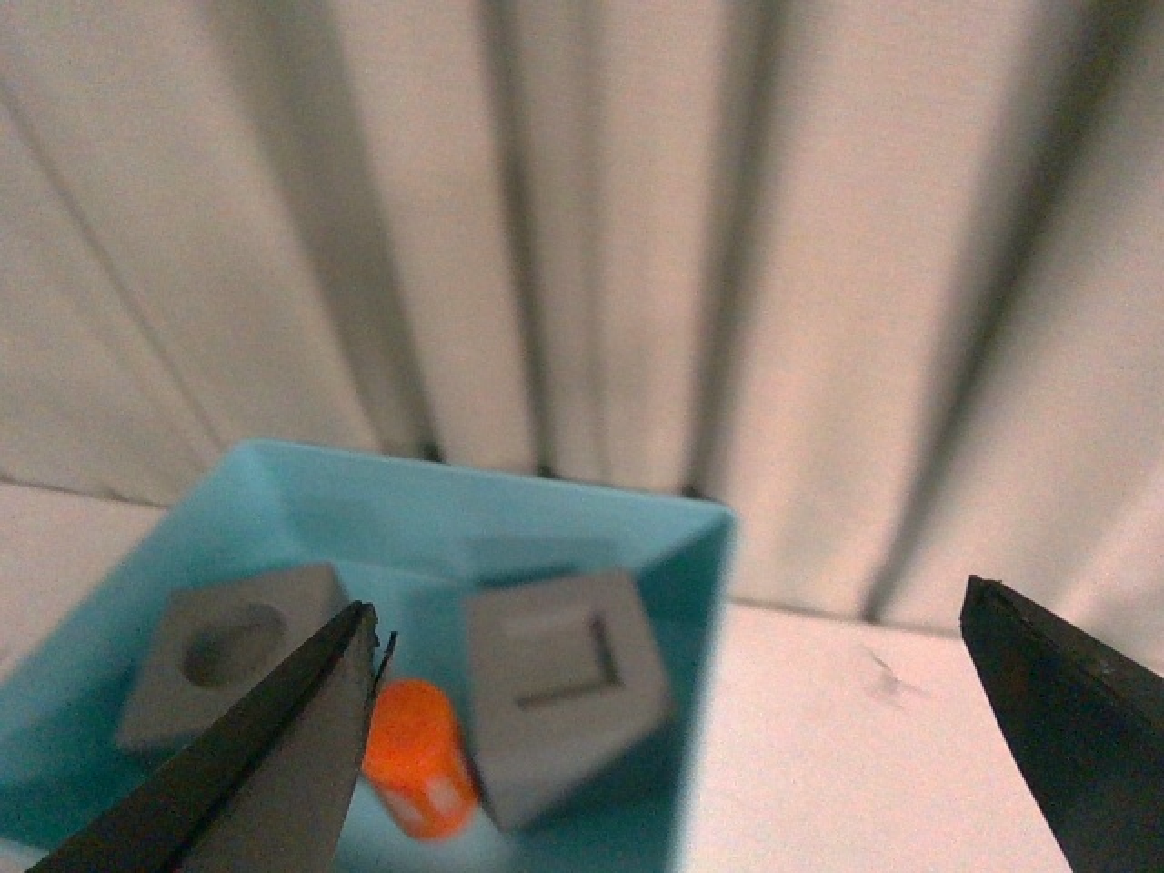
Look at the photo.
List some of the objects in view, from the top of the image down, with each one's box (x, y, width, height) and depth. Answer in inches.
- beige curtain: [0, 0, 1164, 666], 11.6 in
- teal bin: [0, 442, 735, 431], 18.1 in
- gray block: [116, 564, 231, 191], 14.3 in
- gray block: [466, 571, 205, 258], 13.1 in
- orange cylinder: [362, 678, 115, 162], 11.9 in

